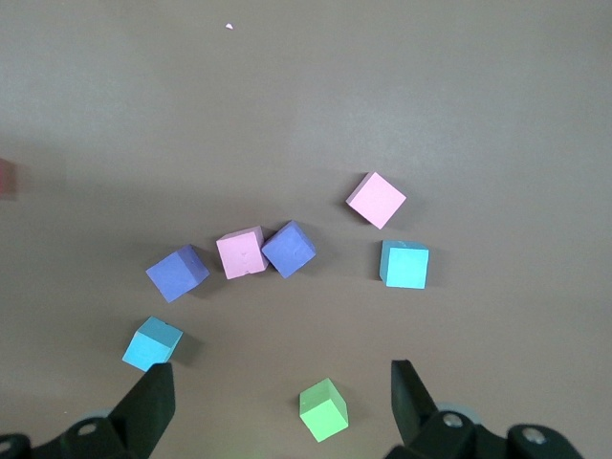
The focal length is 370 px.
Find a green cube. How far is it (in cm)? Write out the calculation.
Location: (323, 415)
Opposite edges: (310, 387), (335, 432)
Size in pixels = √((335 - 310)² + (432 - 387)²) = 51 px
True size ≈ 8.2 cm
Distance = focal length · true size / size in pixels = 370 · 8.2 / 51 = 59.5 cm
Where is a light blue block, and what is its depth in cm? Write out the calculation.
Location: (404, 258)
Opposite edges: (402, 287), (406, 241)
Size in pixels = √((406 - 402)² + (287 - 241)²) = 46 px
True size ≈ 7.0 cm
Distance = focal length · true size / size in pixels = 370 · 7.0 / 46 = 56.3 cm
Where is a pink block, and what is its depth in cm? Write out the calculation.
Location: (375, 198)
Opposite edges: (359, 186), (393, 213)
Size in pixels = √((393 - 359)² + (213 - 186)²) = 43 px
True size ≈ 6.4 cm
Distance = focal length · true size / size in pixels = 370 · 6.4 / 43 = 55.1 cm
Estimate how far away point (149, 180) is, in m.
0.597
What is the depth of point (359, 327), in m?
0.634
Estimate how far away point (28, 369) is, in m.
0.662
